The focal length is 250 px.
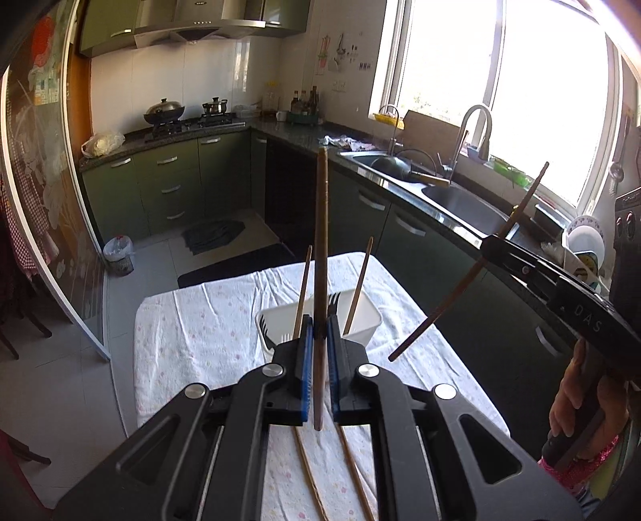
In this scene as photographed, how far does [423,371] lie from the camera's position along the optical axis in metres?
0.39

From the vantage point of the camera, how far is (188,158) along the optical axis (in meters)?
1.39

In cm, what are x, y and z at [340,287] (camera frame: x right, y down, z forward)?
(4.8, 5.4, 53.5)

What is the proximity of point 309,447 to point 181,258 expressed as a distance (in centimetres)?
159.7

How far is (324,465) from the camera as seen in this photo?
259mm

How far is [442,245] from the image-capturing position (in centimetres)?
69.2

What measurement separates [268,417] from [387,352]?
0.40 m

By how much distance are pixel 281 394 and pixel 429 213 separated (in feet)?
2.44

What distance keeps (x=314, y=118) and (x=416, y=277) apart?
144.1 centimetres

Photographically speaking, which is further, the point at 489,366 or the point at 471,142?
the point at 471,142

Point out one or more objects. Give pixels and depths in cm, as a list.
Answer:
- brown chopstick [322,240]: 11.9 cm
- steel sink [460,204]: 96.0 cm
- white flowered cloth [200,320]: 42.2 cm
- stove [188,124]: 148.6 cm
- white utensil holder [360,316]: 29.6 cm

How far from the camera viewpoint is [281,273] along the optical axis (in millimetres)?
544

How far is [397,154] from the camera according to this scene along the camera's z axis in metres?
1.17

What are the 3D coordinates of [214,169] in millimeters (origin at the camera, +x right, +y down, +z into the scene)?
(-743, -669, 1572)

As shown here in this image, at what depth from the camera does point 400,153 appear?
115.0cm

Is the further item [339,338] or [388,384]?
[339,338]

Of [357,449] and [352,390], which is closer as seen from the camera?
[352,390]

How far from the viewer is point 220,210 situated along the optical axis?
181.6cm
